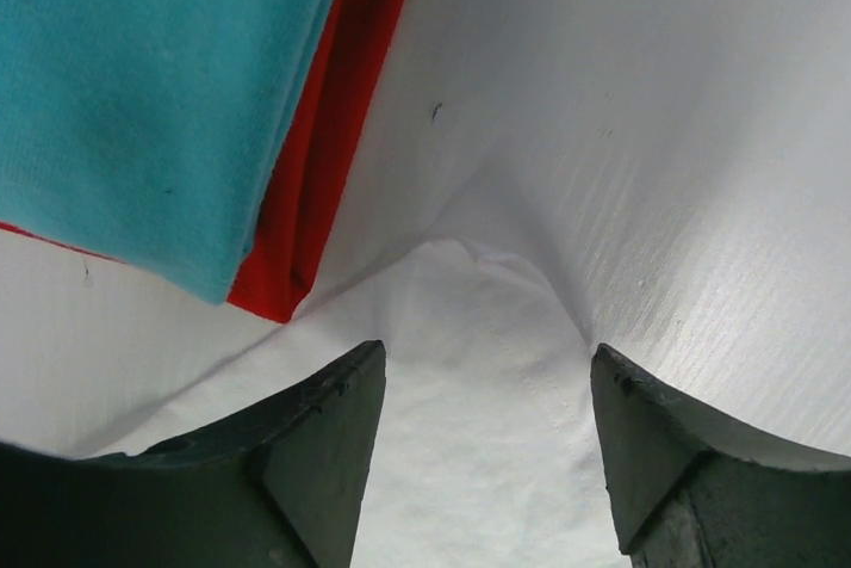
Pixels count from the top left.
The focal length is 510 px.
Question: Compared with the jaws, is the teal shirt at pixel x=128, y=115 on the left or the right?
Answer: left

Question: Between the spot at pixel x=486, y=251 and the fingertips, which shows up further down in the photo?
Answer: the fingertips

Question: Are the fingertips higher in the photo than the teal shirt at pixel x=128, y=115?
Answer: no

